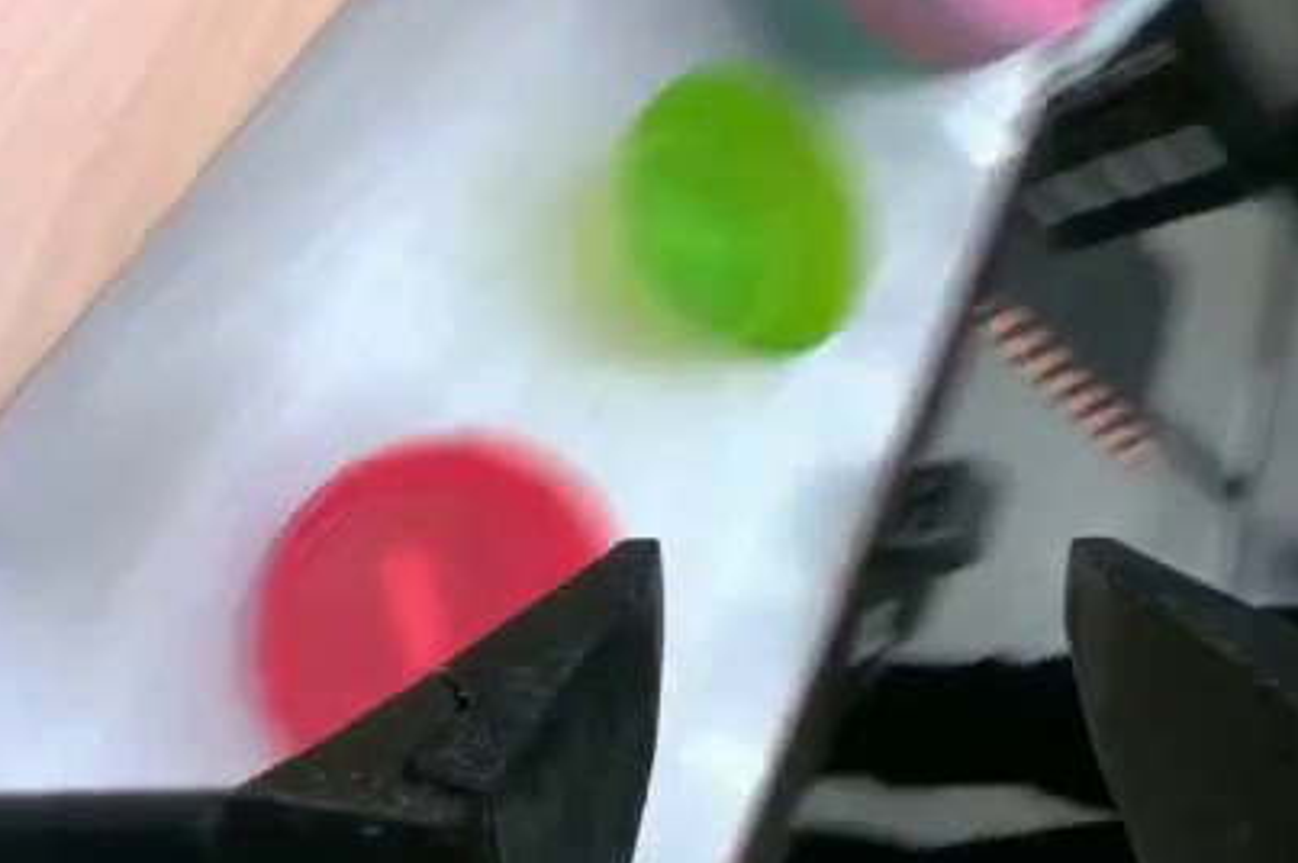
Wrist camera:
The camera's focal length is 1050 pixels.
The estimated width of the green bowl is 10.7 cm.
The z-distance from the camera to the green bowl is 47.8 cm.
